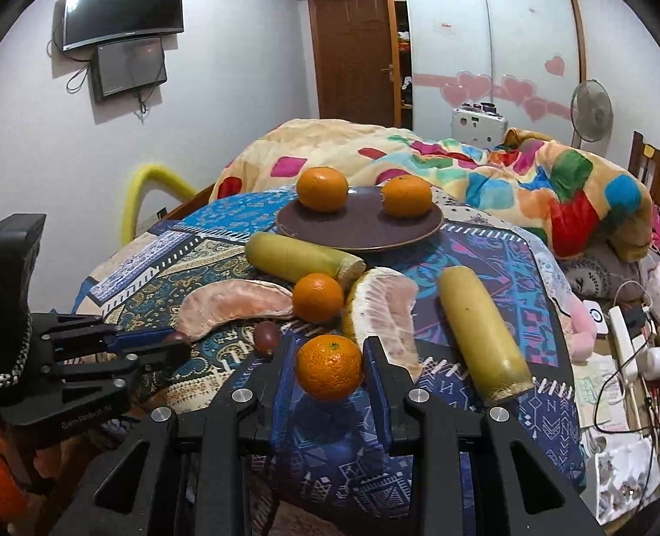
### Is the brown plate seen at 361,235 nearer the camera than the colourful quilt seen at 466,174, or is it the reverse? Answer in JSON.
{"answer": "brown plate"}

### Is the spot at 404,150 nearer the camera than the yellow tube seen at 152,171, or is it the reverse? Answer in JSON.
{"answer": "spot at 404,150"}

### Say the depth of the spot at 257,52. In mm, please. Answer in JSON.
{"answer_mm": 1563}

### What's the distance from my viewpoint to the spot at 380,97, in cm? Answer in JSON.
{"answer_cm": 220.9}

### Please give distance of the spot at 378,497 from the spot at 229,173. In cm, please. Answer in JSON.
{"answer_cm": 85.6}

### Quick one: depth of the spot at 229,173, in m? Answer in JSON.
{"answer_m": 0.768}

